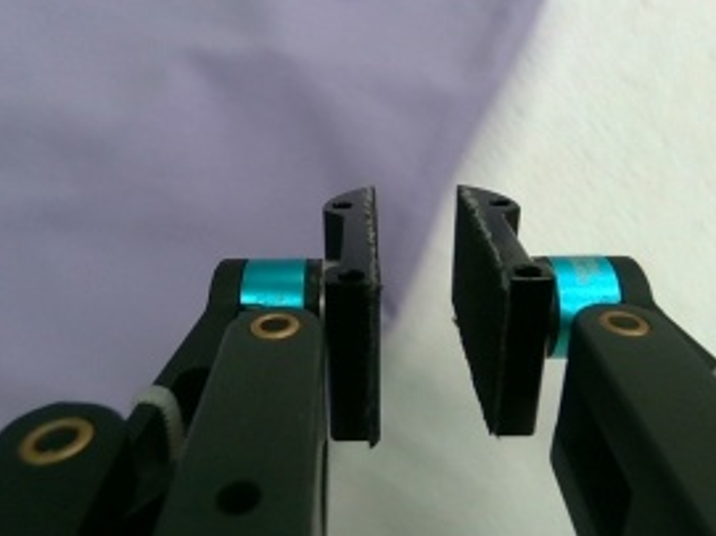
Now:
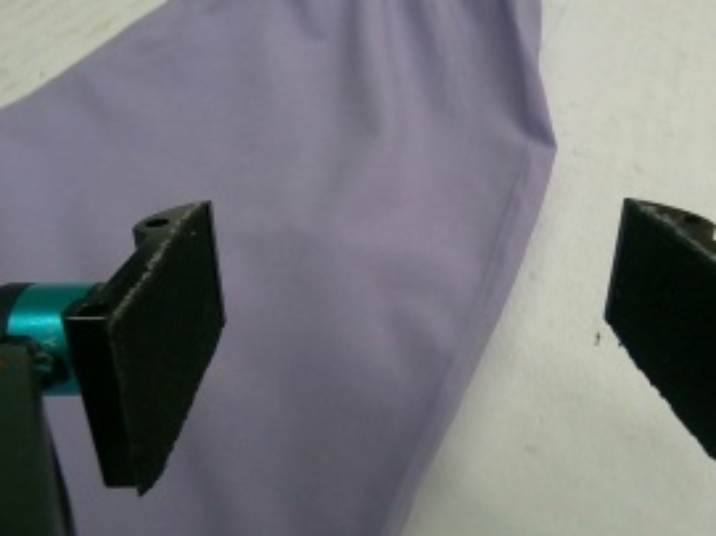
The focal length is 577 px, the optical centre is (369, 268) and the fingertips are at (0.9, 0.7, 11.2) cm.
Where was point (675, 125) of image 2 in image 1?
out of view
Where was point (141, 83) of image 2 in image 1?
out of view
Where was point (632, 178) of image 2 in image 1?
[636, 12]
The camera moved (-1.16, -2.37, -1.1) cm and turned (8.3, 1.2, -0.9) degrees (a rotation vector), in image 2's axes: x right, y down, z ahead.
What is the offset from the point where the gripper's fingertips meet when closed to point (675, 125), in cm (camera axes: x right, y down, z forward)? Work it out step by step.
Same point in image 1: out of view, so can't triangulate
Depth by eye ≈ 24.2 cm
Right of the camera ≈ 13.0 cm
Down from the camera ≈ -6.1 cm
Offset = (right, down, depth) − fingertips = (13.0, -6.1, 24.2) − (0.9, 0.7, 11.2) = (12.1, -6.8, 13.0) cm
Is that point where the fingertips would close? no
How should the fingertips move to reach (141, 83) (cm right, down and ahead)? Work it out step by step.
Same point in image 1: out of view, so can't triangulate
Depth by eye ≈ 24.2 cm
Right of the camera = (x − centre x) × depth ÷ focal length = (141 − 369) × 24.2 ÷ 577 = -9.6 cm
Down from the camera = (y − centre y) × depth ÷ focal length = (83 − 268) × 24.2 ÷ 577 = -7.8 cm
Offset = (right, down, depth) − fingertips = (-9.6, -7.8, 24.2) − (0.9, 0.7, 11.2) = (-10.5, -8.5, 13.0) cm
Is that point where the fingertips would close? no
